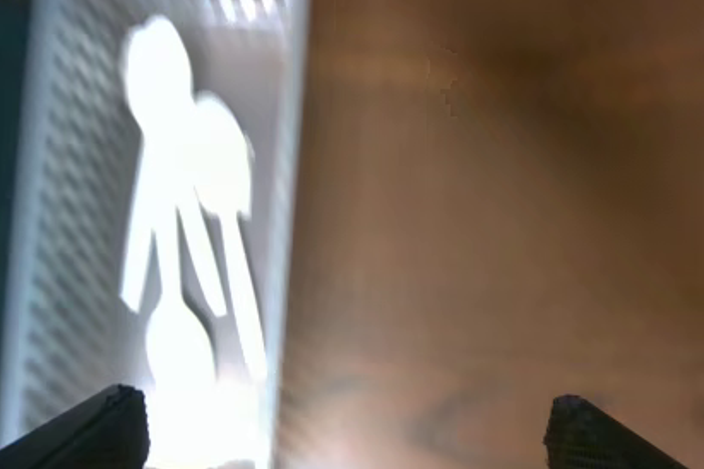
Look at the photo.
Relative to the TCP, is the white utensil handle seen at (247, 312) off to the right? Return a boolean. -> False
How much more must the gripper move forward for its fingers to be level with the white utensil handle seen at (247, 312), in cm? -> 21.6 cm.
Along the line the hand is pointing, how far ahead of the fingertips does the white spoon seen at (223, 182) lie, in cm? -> 25.0 cm.
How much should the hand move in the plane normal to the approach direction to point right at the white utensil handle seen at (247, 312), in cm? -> Left: 5.9 cm; down: 11.5 cm.
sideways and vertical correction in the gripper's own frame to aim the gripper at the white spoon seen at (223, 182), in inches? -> Left: 2.9 in; down: 1.7 in.
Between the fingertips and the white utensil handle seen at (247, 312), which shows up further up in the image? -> The white utensil handle seen at (247, 312).
